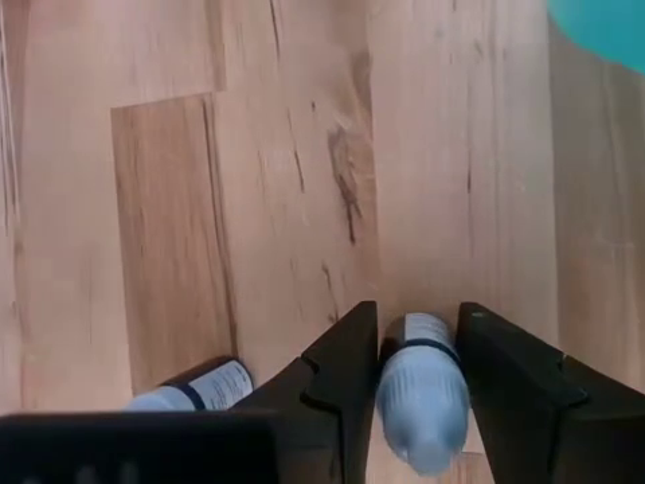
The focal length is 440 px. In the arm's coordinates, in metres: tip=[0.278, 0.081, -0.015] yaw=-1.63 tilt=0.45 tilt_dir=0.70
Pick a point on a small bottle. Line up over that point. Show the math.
Small bottle: at (421, 398)
Going straight down, the gripper lands at: (423, 318)
Gap right in the picture ≈ 0.007 m
Gap up in the picture ≈ -0.007 m
Picture right, in the arm's axes = (cos(yaw), sin(yaw)) = (cos(-1.63), sin(-1.63)) = (-0.059, -0.998)
Picture up, in the arm's axes = (-sin(yaw), cos(yaw)) = (0.998, -0.059)
Move = gap right * picture right + gap up * picture up = 0.007 * (-0.059, -0.998) + (-0.007) * (0.998, -0.059) = (-0.007, -0.007) m
New position = tip + move = (0.278, 0.081) + (-0.007, -0.007) = (0.271, 0.074) m
Length of the move = sqrt((-0.007)^2 + (-0.007)^2) = 0.010 m
Already lined up (within 0.02 m)? 0.010 < 0.02, so yes
